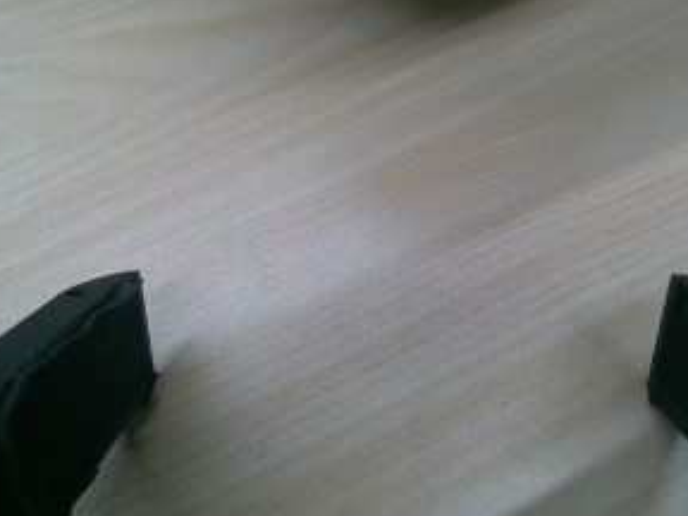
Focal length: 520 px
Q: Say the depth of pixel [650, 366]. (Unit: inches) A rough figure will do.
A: Estimated at 4 in.
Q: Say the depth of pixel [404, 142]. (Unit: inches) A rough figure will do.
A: Estimated at 5 in.
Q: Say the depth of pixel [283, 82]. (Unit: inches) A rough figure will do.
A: Estimated at 5 in.
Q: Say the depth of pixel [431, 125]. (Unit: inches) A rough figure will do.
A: Estimated at 5 in.
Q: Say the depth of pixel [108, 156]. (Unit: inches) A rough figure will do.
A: Estimated at 5 in.
